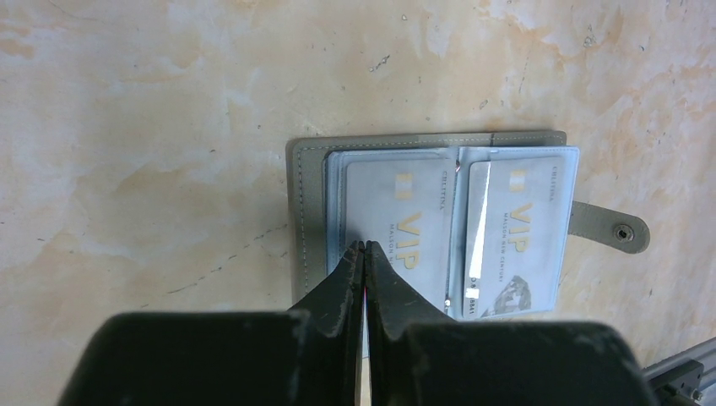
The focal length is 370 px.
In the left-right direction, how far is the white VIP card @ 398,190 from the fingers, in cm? right by 1.4
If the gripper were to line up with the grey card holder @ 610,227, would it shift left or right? right
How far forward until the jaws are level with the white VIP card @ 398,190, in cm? 2.1
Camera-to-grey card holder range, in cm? 19.9
